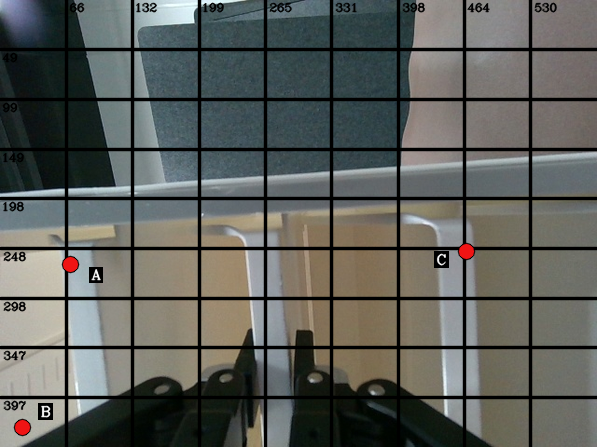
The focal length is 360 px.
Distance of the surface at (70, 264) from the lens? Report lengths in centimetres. 13 cm
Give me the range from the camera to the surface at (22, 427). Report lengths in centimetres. 17 cm
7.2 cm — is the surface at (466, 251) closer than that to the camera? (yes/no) No
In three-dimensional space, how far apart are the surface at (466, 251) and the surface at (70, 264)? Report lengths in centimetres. 14 cm
